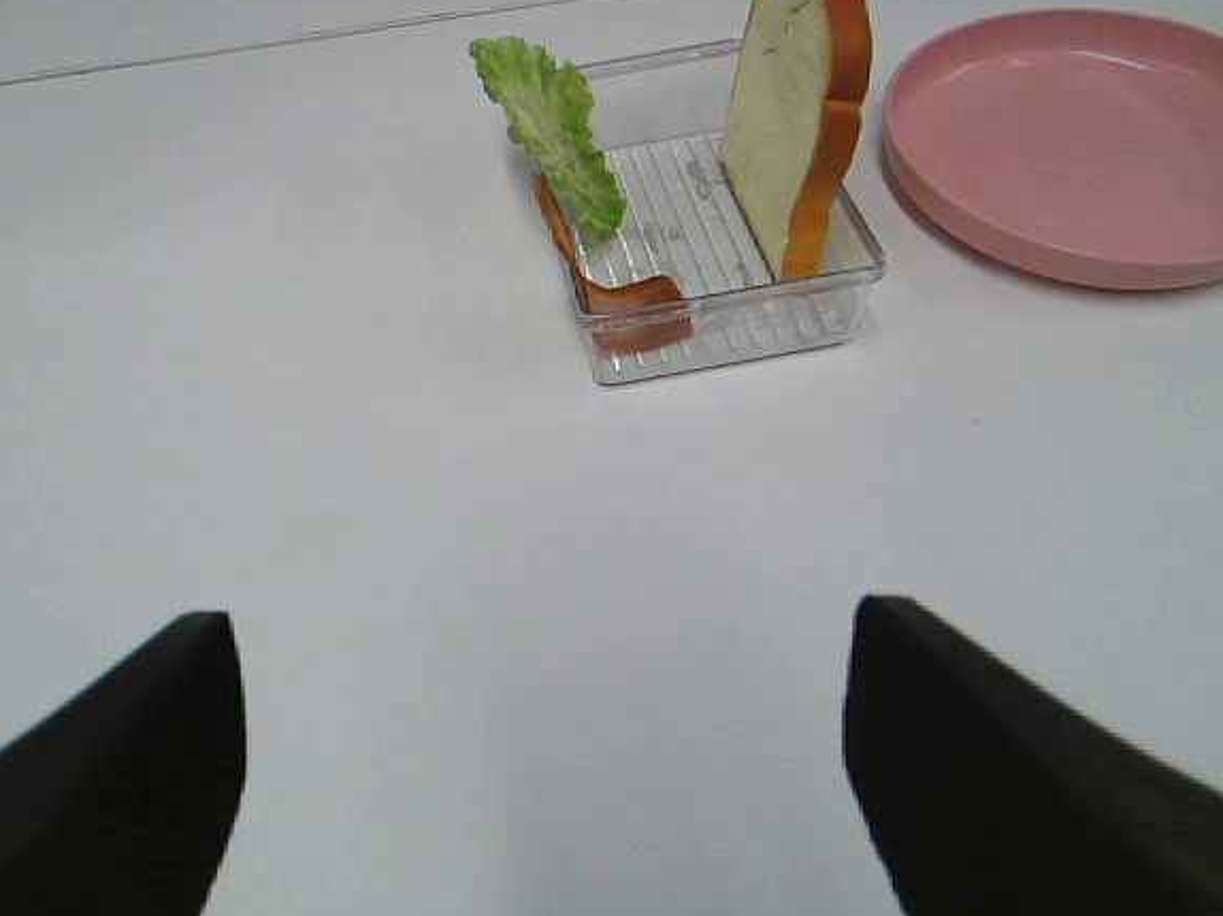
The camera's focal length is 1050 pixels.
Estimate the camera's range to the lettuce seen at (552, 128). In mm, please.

I'd estimate 535 mm.

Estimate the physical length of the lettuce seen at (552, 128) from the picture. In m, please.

About 0.112 m, I think.

